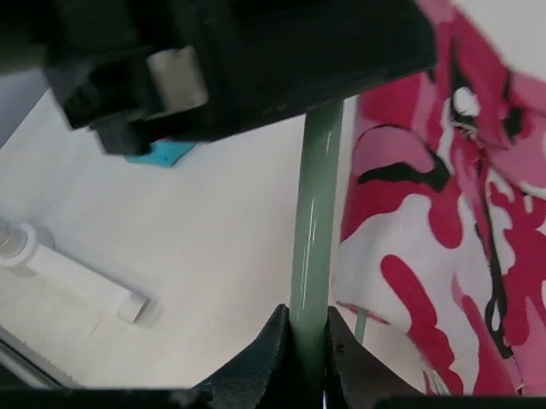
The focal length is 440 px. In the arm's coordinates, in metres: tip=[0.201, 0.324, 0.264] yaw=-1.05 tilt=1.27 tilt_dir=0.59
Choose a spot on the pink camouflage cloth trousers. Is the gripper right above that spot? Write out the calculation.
Pink camouflage cloth trousers: pixel (430, 240)
Going straight down, the gripper lands at: (378, 395)
Offset right in the picture: about 0.047 m
Offset up in the picture: about 0.055 m
Picture right, in the arm's axes = (cos(yaw), sin(yaw)) = (cos(-1.05), sin(-1.05)) = (0.498, -0.867)
Picture up, in the arm's axes = (-sin(yaw), cos(yaw)) = (0.867, 0.498)
Move = offset right * picture right + offset up * picture up = 0.047 * (0.498, -0.867) + 0.055 * (0.867, 0.498) = (0.071, -0.013) m
New position = tip + move = (0.201, 0.324) + (0.071, -0.013) = (0.272, 0.311) m
Distance to move = sqrt(0.071^2 + (-0.013)^2) = 0.072 m
Lined up (within 0.02 m)? 0.072 >= 0.02, so no
